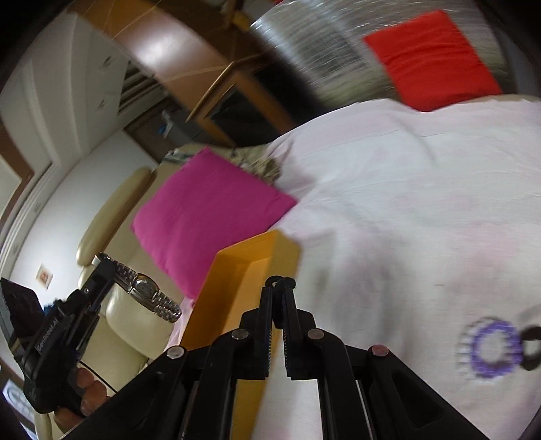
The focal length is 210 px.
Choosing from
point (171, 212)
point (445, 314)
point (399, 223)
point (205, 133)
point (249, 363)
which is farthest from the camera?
point (205, 133)

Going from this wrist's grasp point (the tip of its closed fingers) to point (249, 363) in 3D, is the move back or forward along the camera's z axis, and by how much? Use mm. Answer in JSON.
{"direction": "back", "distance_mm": 64}

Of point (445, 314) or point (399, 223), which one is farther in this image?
point (399, 223)

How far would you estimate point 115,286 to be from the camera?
550 millimetres

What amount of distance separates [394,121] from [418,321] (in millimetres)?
419

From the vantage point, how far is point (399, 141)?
33.6 centimetres

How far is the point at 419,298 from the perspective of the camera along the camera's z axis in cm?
18.0

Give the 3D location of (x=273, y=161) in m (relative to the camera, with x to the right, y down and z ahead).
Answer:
(-0.002, -0.218, 0.565)

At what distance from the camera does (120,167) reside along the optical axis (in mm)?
3145

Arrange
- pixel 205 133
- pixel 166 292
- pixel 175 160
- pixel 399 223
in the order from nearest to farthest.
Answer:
pixel 399 223 < pixel 166 292 < pixel 175 160 < pixel 205 133

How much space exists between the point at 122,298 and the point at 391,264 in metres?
0.73

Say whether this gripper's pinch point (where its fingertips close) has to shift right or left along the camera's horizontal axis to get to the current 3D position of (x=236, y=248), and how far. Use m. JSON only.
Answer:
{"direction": "left", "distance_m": 0.078}

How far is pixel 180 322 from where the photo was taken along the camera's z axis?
0.51 m

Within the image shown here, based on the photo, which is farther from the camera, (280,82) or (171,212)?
(280,82)

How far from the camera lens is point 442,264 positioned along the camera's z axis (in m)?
0.18

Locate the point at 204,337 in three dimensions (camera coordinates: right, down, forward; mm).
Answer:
(-145, 204, 380)

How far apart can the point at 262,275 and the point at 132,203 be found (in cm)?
65.9

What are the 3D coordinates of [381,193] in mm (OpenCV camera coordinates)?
(184, -77, 317)

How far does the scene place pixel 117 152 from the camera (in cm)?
308.0

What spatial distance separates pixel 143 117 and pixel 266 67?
4405 mm

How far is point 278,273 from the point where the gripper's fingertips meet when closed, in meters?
0.18

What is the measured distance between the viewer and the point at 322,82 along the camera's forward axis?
2.372ft

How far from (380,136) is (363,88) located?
52.6 cm

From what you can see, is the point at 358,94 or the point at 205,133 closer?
the point at 358,94

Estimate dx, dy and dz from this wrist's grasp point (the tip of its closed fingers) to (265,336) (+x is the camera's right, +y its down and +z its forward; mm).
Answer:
(-5, 2, -53)

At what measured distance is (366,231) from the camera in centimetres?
28.6

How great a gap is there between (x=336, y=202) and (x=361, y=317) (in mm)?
234
